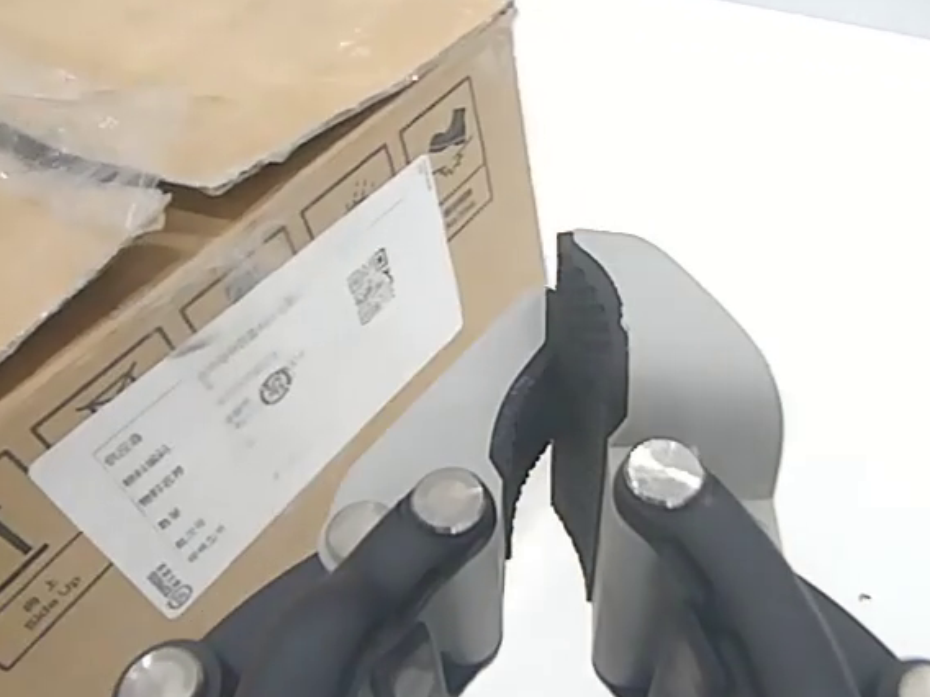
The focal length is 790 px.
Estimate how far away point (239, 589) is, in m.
0.24
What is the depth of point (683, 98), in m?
0.49
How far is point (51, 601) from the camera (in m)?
0.18
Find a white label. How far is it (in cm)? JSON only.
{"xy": [228, 429], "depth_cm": 20.8}
